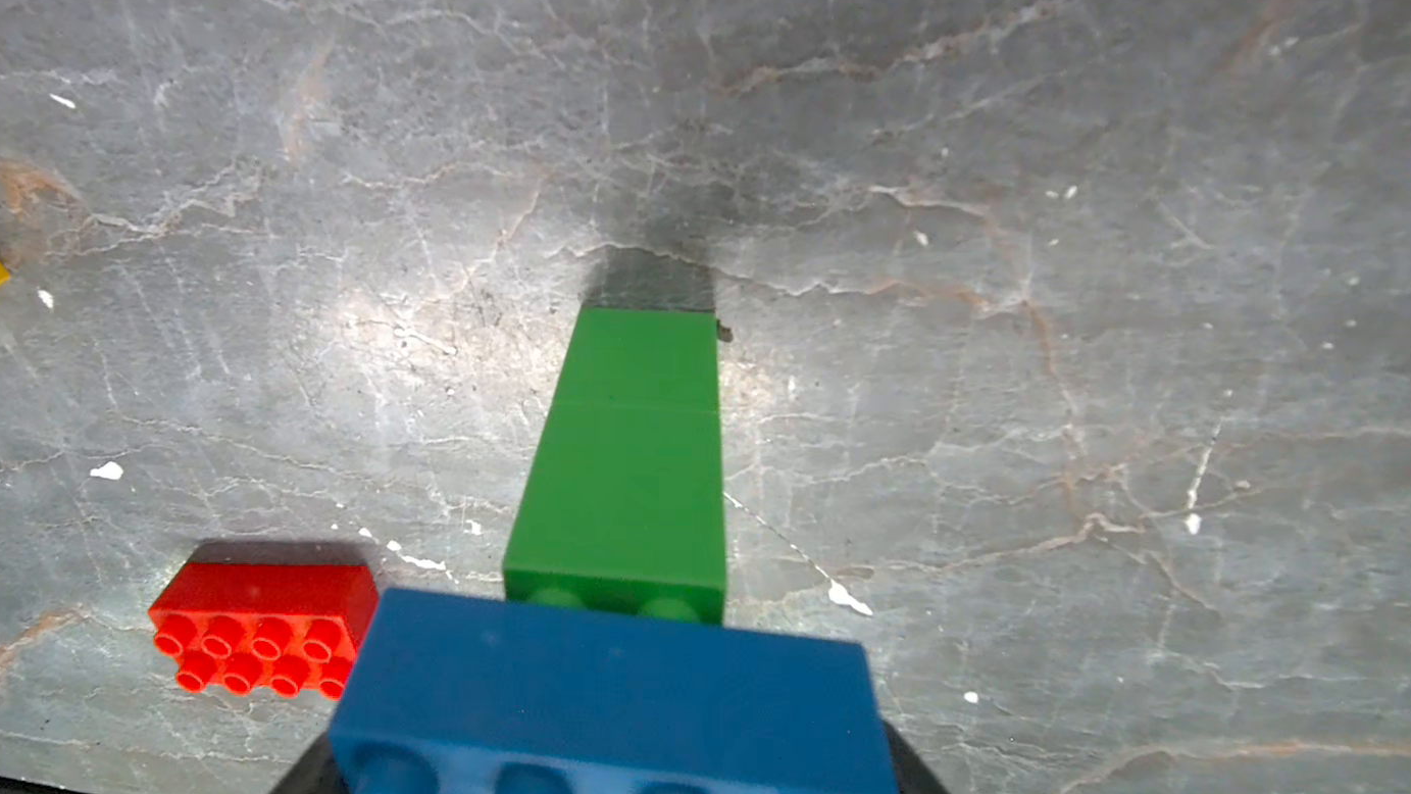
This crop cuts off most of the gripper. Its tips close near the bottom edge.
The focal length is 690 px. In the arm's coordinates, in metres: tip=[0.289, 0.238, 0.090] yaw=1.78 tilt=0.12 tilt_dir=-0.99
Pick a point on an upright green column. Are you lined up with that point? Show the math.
Upright green column: at (627, 481)
Spot straight below the gripper: (611, 760)
Gap right in the picture: about -0.001 m
Gap up in the picture: about 0.023 m
Picture right, in the arm's axes = (cos(yaw), sin(yaw)) = (cos(1.78), sin(1.78)) = (-0.208, 0.978)
Picture up, in the arm's axes = (-sin(yaw), cos(yaw)) = (-0.978, -0.208)
Move = gap right * picture right + gap up * picture up = -0.001 * (-0.208, 0.978) + 0.023 * (-0.978, -0.208) = (-0.022, -0.006) m
Goal = tip + move = (0.289, 0.238) + (-0.022, -0.006) = (0.267, 0.232) m
Length of the move = sqrt((-0.022)^2 + (-0.006)^2) = 0.023 m
Lined up (within 0.02 m)? 0.023 >= 0.02, so no
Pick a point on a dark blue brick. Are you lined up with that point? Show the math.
Dark blue brick: at (600, 691)
Spot straight below the gripper: (611, 760)
Gap right in the picture: about -0.001 m
Gap up in the picture: about 0.020 m
Picture right, in the arm's axes = (cos(yaw), sin(yaw)) = (cos(1.78), sin(1.78)) = (-0.208, 0.978)
Picture up, in the arm's axes = (-sin(yaw), cos(yaw)) = (-0.978, -0.208)
Move = gap right * picture right + gap up * picture up = -0.001 * (-0.208, 0.978) + 0.020 * (-0.978, -0.208) = (-0.019, -0.005) m
Goal = tip + move = (0.289, 0.238) + (-0.019, -0.005) = (0.270, 0.233) m
Length of the move = sqrt((-0.019)^2 + (-0.005)^2) = 0.01965 m
Lined up (within 0.02 m)? 0.01965 < 0.02, so yes
